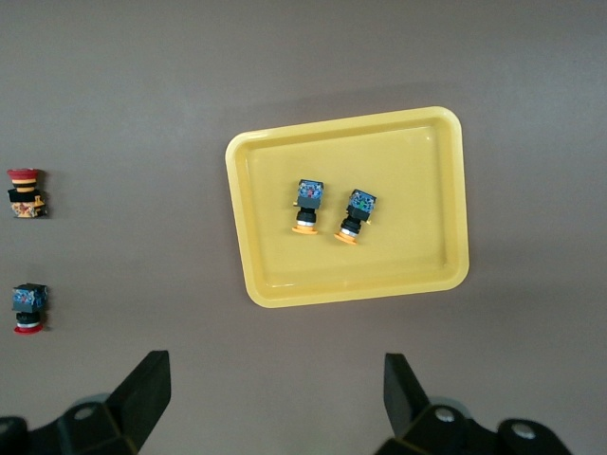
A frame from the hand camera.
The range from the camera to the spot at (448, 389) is 59.7 centimetres.
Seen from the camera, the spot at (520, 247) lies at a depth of 55.2 centimetres.
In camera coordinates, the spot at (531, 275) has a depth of 55.7 centimetres.
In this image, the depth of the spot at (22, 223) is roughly 59.4 centimetres.
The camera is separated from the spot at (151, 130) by 55.6 centimetres.
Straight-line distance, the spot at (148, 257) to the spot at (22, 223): 21.6 centimetres.
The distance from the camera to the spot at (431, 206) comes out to 55.1 centimetres.
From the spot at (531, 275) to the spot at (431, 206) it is 19.0 centimetres.
